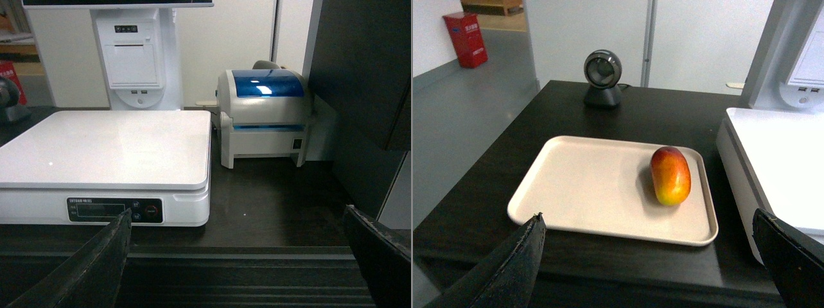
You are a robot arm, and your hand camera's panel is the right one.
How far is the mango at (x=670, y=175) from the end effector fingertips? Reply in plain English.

The gap between the jaw tips and the mango at (x=670, y=175) is about 28.7 cm.

